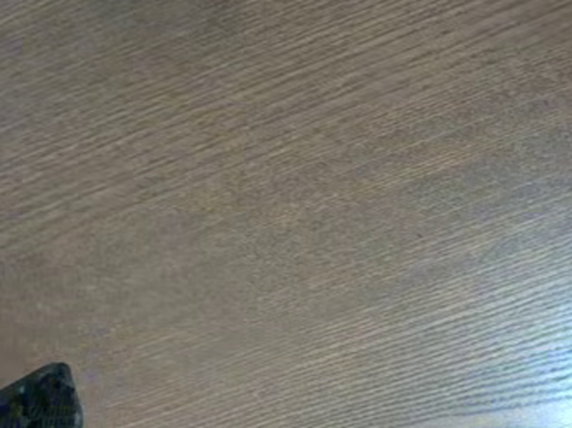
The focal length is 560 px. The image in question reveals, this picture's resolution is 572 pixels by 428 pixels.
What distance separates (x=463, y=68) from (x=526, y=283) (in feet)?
0.345

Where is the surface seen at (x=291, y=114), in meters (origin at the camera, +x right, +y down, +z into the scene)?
(0.003, -0.047, 0.263)

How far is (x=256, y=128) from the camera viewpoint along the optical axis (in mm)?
266

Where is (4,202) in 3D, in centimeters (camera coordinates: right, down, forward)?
(-13.8, -0.6, 29.3)

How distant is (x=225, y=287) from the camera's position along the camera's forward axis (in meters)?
0.279

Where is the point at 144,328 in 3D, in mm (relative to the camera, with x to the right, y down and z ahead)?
(-69, 57, 289)

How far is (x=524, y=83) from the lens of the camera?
243 mm

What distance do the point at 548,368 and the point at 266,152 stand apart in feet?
0.555

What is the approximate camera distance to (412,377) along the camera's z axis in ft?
0.885

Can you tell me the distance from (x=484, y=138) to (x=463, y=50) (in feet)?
0.136

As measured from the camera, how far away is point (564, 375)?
0.257m

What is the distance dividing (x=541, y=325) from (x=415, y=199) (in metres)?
0.085

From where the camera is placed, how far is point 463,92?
9.75 inches

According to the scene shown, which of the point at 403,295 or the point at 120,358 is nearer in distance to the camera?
the point at 403,295

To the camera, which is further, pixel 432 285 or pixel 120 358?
pixel 120 358

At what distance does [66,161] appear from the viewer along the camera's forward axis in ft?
0.933

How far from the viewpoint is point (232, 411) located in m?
0.288

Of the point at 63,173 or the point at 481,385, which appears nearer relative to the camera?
the point at 481,385

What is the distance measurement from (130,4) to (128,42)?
0.018m

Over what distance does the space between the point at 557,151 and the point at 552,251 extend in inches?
1.84

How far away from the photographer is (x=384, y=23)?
0.250 m
